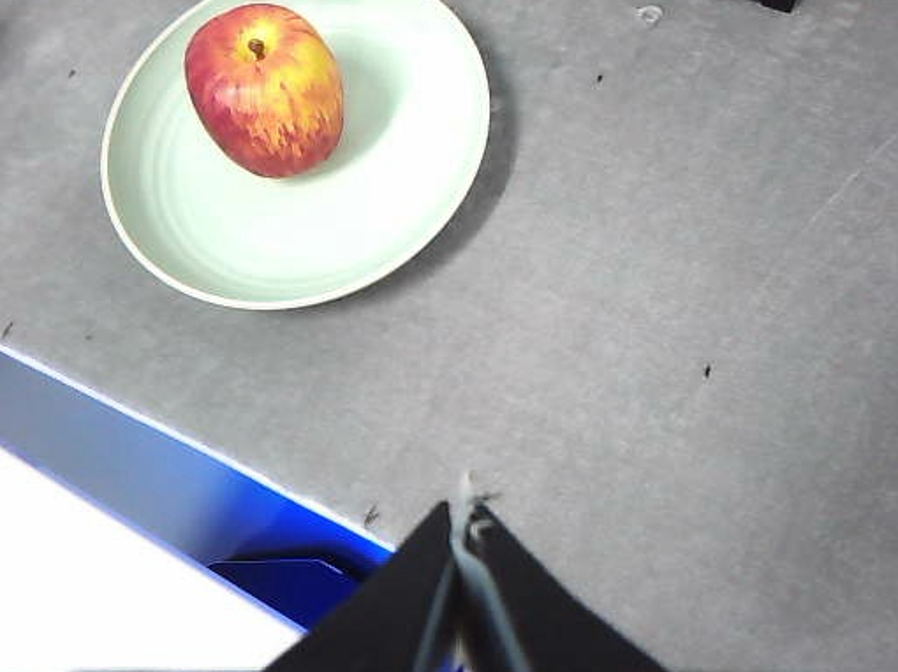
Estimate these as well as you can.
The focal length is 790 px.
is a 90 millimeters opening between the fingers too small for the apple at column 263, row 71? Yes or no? no
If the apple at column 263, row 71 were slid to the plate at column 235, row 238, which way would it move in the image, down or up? down
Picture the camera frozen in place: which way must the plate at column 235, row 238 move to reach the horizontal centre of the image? right
